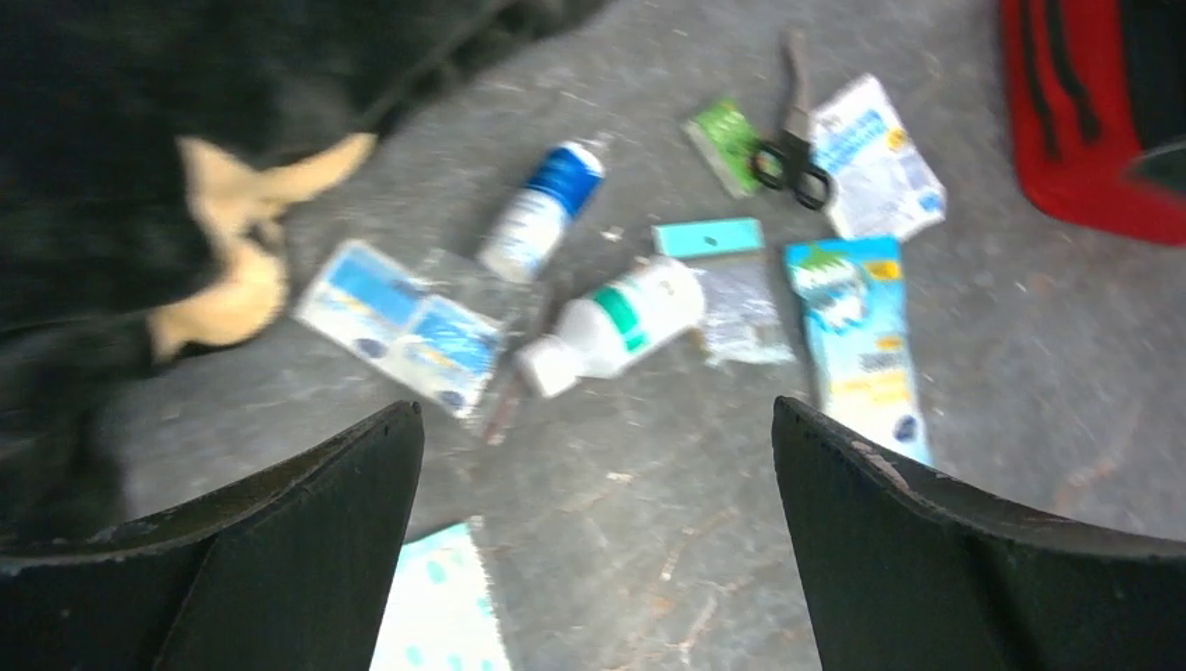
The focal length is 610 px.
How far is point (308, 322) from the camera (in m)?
0.303
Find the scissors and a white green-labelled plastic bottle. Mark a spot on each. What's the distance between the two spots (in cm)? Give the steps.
Scissors: pixel (783, 168), depth ≈ 38.5 cm
White green-labelled plastic bottle: pixel (620, 322), depth ≈ 31.0 cm
Gap across the image ≈ 14.7 cm
Depth gap = 38.5 - 31.0 = 7.5 cm
Straight-line distance = sqrt(gap across the image^2 + depth gap^2) = sqrt(14.7^2 + 7.5^2) = 16.5 cm
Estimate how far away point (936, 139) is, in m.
0.460
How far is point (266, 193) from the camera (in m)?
0.281
